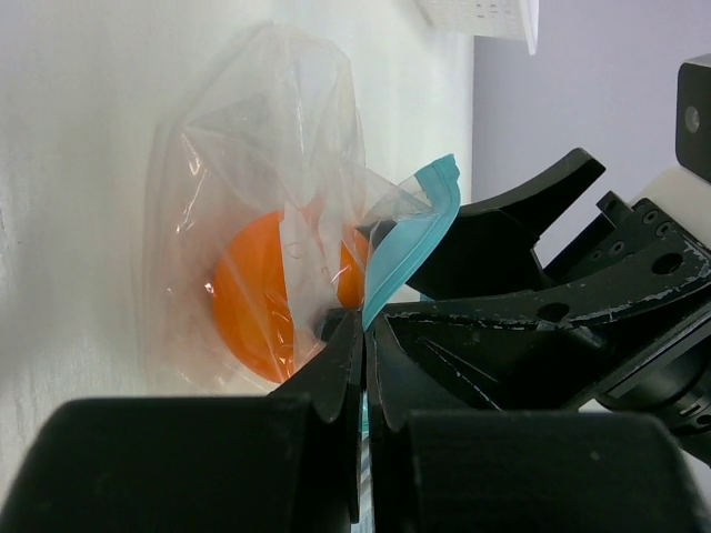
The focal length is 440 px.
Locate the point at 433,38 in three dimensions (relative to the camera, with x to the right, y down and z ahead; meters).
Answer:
(0.081, -0.255, 0.479)

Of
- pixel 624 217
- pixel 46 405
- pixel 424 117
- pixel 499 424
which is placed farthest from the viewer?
pixel 424 117

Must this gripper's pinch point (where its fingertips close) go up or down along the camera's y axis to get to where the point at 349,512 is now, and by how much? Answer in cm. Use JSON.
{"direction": "down", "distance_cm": 2.4}

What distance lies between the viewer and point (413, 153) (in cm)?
43.2

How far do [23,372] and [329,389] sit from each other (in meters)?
0.10

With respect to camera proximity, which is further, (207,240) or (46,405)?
(207,240)

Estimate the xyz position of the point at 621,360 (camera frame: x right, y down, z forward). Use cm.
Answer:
(7.9, 2.8, 13.0)

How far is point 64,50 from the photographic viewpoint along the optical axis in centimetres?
13.4

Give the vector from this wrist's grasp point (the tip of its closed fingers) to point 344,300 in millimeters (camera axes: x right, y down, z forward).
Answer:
(-7, -7, 14)

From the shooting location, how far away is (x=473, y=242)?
0.697 feet

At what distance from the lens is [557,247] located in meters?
0.68

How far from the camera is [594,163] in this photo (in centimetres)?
19.1

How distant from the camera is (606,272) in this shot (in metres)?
0.14

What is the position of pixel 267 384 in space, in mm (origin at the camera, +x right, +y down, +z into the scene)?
(-51, 63, 233)

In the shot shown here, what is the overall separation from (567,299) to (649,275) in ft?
0.08

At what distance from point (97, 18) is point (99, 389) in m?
0.12

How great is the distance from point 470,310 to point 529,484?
116 millimetres

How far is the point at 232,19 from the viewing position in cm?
19.8

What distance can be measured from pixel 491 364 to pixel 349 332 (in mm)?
60

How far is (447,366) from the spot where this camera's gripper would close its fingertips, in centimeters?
3.3

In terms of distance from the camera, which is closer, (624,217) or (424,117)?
(624,217)

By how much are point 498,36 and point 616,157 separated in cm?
32.1

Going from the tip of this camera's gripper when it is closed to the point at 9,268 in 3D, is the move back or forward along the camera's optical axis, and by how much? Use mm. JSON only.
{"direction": "back", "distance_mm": 27}

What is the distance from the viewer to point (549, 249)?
68.1cm

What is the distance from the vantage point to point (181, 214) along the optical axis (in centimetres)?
17.6

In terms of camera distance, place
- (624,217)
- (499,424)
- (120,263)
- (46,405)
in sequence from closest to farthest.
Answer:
(499,424)
(46,405)
(120,263)
(624,217)
